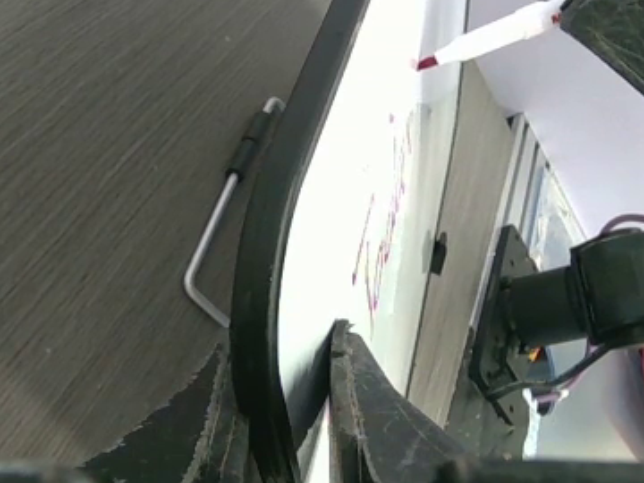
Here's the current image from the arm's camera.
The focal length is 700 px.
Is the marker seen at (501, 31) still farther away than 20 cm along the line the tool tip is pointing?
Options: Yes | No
No
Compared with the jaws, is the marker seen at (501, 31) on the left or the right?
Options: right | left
right
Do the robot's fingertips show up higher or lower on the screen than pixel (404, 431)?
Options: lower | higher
higher
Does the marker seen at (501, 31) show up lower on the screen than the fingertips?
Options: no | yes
no
